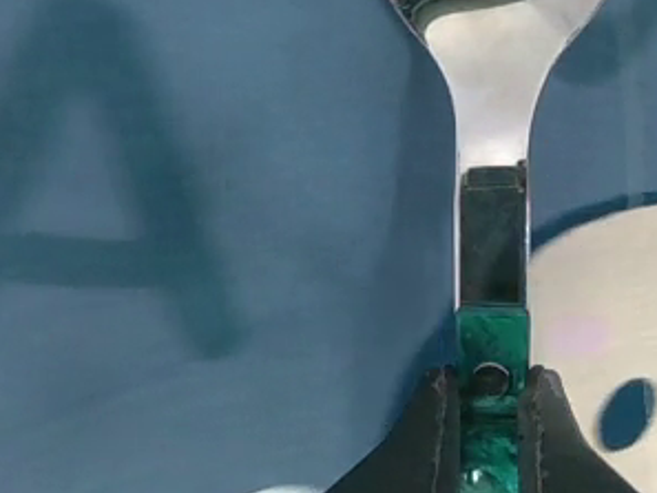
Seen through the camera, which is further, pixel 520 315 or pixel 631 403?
pixel 631 403

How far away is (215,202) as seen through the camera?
141mm

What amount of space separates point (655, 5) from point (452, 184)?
0.156 feet

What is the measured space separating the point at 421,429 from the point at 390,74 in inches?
2.29

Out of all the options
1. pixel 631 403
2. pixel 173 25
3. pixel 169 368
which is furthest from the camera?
pixel 631 403

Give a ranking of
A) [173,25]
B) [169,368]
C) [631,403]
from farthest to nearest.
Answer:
[631,403] → [169,368] → [173,25]

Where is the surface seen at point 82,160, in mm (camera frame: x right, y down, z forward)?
(-35, -12, 134)

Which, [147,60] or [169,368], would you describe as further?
[169,368]

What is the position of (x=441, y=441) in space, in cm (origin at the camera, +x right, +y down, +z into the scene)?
(1.4, 2.4, 10.7)

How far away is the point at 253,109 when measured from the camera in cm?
13.7

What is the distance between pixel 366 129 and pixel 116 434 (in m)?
0.067

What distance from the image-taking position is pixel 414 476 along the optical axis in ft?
0.313

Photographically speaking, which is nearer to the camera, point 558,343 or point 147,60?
point 147,60

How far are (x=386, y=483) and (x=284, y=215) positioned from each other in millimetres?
61

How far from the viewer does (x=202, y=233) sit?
14.3cm

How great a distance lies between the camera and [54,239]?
138mm

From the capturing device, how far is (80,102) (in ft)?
0.429

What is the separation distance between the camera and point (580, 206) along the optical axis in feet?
0.516

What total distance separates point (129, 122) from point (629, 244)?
0.094 m

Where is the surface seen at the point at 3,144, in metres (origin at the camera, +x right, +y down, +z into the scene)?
(-0.044, -0.014, 0.131)

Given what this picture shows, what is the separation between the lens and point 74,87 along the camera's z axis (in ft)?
0.425

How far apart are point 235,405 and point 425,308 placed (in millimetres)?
38

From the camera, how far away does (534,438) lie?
0.346 feet
